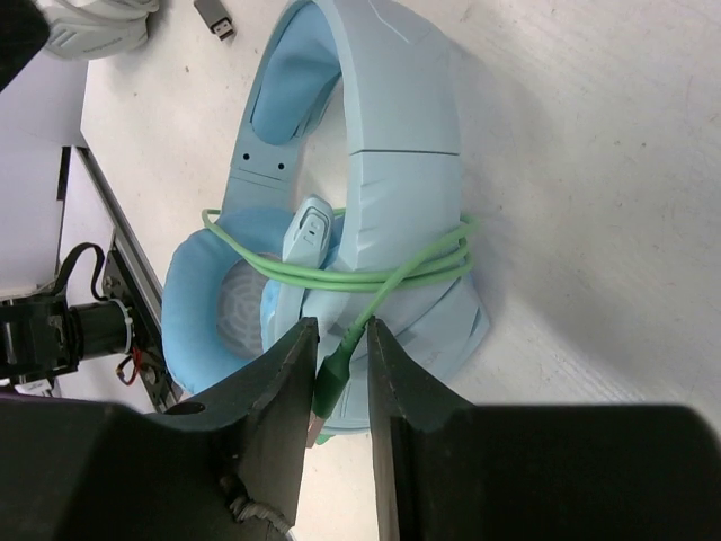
which way to nudge the arm for the headphones at (x=227, y=312), left or right Left
Where's the ear cushion at (x=198, y=360) relative to the claw, left or right? Left
Would a 0.8 in advance of the TCP along its approach vector fall short of the headphones at (x=227, y=312)? Yes or no? Yes
